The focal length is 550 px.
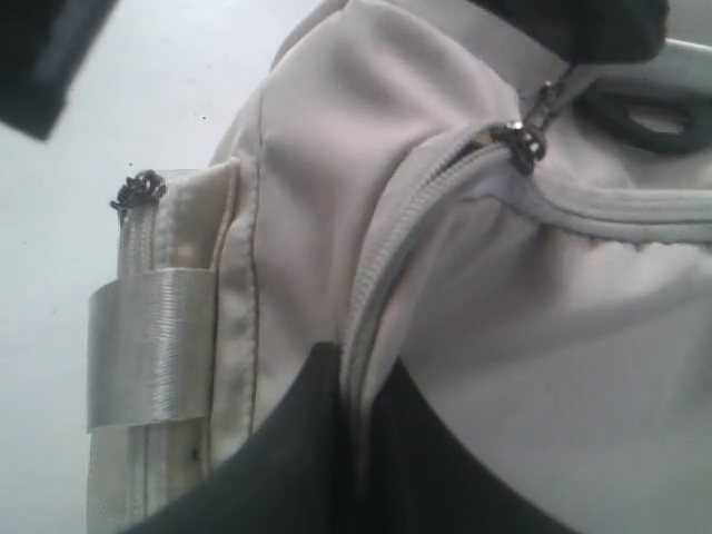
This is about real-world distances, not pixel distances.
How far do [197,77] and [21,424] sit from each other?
225mm

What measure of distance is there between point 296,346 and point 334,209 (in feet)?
0.11

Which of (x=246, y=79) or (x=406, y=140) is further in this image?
(x=246, y=79)

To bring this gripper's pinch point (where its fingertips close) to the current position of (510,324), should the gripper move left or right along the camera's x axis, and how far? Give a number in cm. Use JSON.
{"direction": "right", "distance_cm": 4.7}

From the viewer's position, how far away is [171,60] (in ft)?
1.20

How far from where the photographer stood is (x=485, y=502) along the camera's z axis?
0.217ft

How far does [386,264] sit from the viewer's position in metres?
0.11

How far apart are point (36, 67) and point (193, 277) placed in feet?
1.00

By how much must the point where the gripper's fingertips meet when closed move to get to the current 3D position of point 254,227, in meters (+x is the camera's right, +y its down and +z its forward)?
(-0.025, -0.036, 0.019)

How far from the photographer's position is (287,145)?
13.8cm

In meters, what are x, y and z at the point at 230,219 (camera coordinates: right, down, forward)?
(-0.032, -0.006, 0.144)

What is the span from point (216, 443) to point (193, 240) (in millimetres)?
50

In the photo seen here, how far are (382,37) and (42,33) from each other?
1.059 ft

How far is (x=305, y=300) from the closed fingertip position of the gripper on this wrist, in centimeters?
2.4

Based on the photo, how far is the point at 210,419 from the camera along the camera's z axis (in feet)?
0.44

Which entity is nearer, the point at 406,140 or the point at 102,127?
the point at 406,140

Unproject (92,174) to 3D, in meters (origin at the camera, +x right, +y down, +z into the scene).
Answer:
(-0.157, -0.042, 0.332)

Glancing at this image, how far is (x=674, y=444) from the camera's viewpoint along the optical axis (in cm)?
19.2

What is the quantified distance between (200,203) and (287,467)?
0.09 meters

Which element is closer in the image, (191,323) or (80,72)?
(191,323)

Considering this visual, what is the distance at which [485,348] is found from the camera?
16.5 cm

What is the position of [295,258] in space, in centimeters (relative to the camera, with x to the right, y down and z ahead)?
(-1.4, 0.4, 13.3)

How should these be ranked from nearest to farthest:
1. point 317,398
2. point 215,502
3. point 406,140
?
point 215,502
point 317,398
point 406,140

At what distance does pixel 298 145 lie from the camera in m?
0.14

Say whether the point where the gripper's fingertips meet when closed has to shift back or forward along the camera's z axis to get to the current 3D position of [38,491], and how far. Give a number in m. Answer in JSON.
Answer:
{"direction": "forward", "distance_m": 0.148}

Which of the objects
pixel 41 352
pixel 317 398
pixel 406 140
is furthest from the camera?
pixel 41 352

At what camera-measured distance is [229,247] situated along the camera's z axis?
13.9cm
